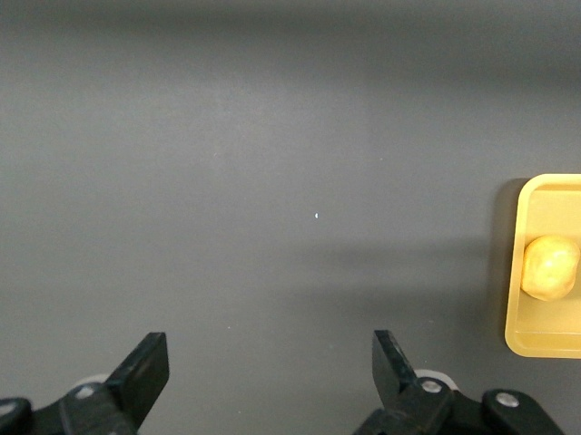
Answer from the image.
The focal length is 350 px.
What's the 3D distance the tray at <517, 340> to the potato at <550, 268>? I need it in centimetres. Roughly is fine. 12
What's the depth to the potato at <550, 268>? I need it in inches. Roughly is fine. 18
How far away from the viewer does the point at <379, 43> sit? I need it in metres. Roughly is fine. 0.48
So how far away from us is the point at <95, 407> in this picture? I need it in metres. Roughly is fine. 0.10
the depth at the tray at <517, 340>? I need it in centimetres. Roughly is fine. 51
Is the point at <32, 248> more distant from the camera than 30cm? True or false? True
